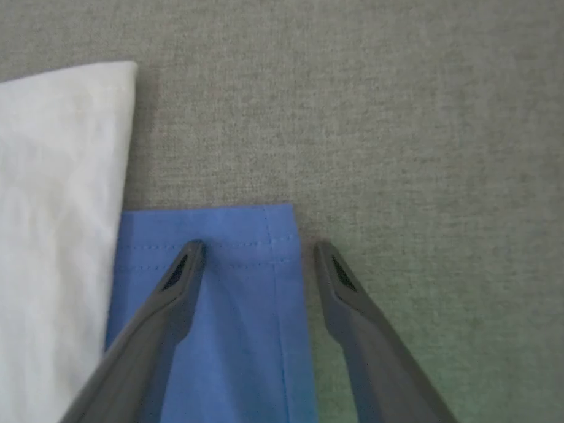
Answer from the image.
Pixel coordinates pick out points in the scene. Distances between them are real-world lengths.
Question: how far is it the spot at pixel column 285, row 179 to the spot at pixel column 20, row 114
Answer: 10.6cm

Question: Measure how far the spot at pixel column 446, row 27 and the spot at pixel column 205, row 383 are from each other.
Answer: 14.7cm

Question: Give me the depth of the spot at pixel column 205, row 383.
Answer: 9.5cm

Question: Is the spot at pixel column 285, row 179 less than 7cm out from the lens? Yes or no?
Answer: No

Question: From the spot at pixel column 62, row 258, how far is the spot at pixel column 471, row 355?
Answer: 13.8cm

